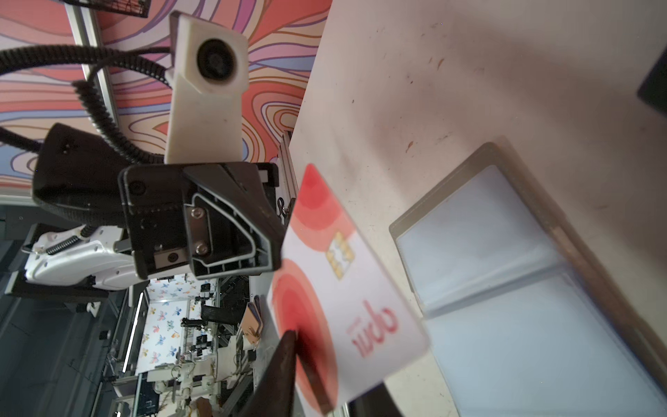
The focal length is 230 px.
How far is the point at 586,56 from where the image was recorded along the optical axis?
0.368ft

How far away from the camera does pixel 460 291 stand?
15.6 centimetres

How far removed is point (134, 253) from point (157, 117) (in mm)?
498

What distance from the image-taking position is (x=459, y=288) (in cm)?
15.6

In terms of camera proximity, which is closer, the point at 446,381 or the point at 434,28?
the point at 446,381

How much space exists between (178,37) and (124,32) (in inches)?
17.96

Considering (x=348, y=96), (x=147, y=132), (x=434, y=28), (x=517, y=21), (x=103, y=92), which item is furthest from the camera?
(x=147, y=132)

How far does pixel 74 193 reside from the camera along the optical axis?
171mm

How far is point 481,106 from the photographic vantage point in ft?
0.510

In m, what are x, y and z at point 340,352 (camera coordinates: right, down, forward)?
(0.005, 0.040, 0.069)

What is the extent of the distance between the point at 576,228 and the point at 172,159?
8.87 inches

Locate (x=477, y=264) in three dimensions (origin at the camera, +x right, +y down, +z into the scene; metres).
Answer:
(0.099, 0.034, 0.148)

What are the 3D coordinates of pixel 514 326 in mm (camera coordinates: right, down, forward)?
(103, 60, 124)

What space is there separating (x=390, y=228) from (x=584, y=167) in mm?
135

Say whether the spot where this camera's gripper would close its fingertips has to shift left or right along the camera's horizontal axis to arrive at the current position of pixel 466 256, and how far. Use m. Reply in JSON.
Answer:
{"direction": "right", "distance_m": 0.098}

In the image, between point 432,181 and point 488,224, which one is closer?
point 488,224

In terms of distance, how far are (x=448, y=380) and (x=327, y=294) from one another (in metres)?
0.145

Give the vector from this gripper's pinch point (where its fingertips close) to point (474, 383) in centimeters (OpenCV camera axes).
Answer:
(9.4, 5.0, 4.7)

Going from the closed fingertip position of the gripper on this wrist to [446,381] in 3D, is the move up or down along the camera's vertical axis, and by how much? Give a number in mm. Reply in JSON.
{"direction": "down", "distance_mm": 61}

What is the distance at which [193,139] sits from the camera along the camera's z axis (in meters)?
0.152

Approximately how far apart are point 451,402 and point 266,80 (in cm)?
57.1

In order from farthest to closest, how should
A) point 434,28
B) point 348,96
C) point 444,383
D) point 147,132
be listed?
1. point 147,132
2. point 348,96
3. point 434,28
4. point 444,383

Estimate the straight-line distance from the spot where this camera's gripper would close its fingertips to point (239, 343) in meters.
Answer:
0.926

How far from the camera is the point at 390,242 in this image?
22.5 cm

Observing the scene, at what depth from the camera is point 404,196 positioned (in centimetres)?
21.4

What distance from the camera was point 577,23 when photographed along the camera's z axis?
115 mm

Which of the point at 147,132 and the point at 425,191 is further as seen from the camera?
the point at 147,132
